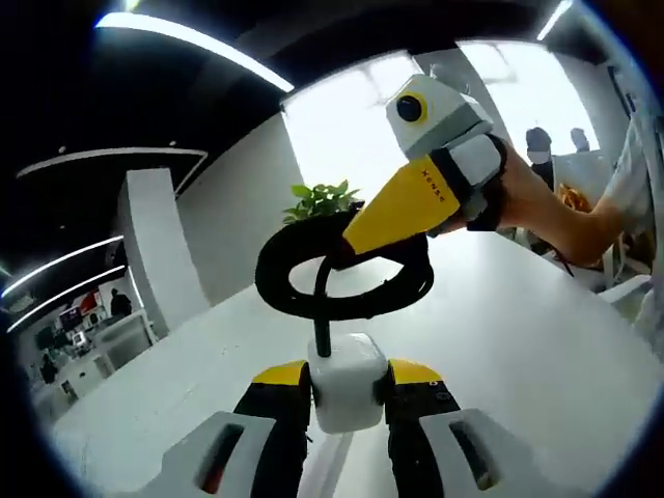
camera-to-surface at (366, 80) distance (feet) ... 6.2
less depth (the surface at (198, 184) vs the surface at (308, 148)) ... surface at (308, 148)
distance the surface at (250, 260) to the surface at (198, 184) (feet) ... 5.0
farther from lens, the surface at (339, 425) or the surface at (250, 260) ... surface at (250, 260)
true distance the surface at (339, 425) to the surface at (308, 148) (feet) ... 8.7
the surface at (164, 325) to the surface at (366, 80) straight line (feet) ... 12.0
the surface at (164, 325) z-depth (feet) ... 6.1
